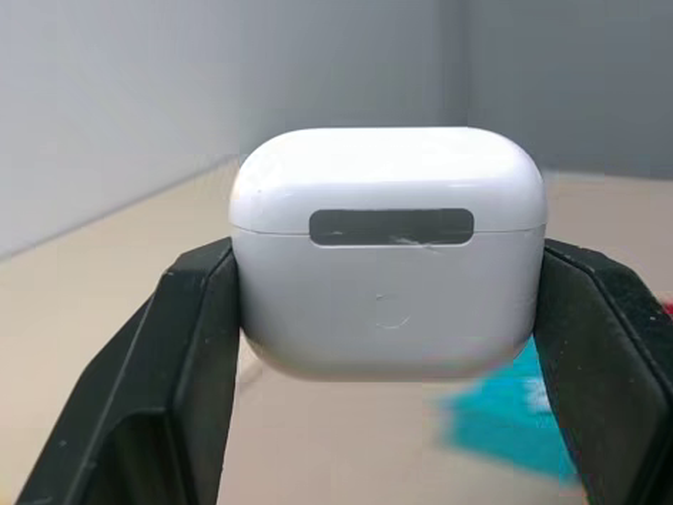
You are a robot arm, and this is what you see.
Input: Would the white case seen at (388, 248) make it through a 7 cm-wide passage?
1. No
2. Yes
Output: 2. Yes
